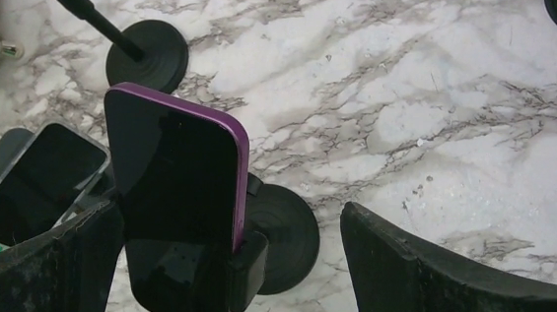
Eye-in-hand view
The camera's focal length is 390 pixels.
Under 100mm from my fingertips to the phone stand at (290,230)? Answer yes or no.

no

